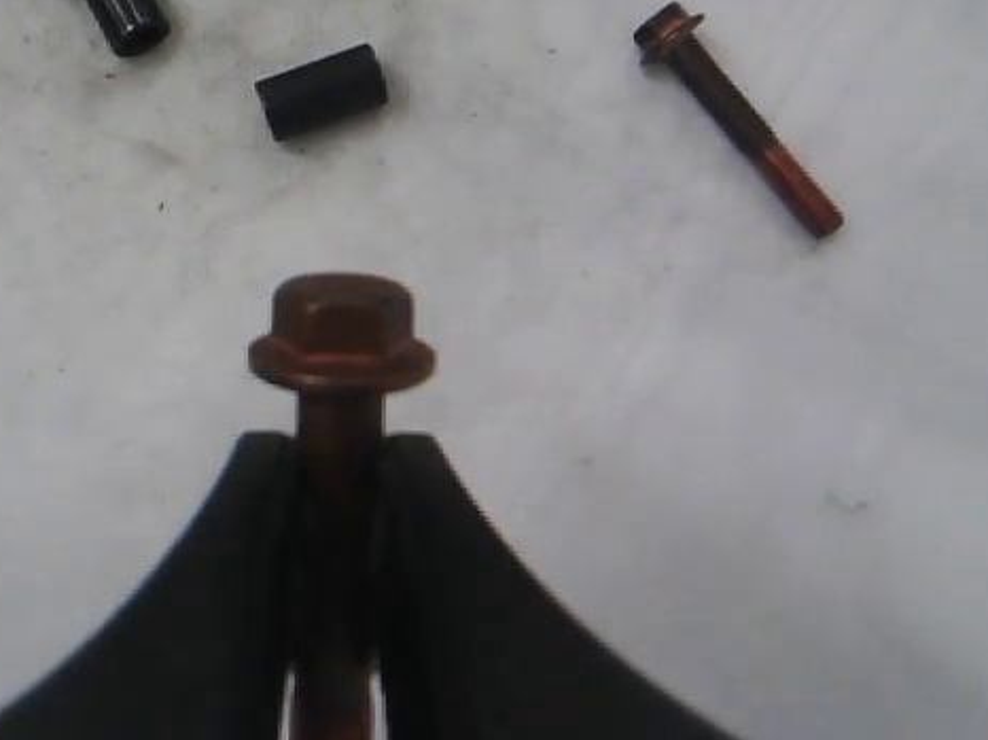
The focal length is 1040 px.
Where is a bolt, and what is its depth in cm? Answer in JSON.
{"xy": [668, 39], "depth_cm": 28.1}
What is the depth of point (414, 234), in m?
0.29
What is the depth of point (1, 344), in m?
0.29
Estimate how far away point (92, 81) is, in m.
0.30
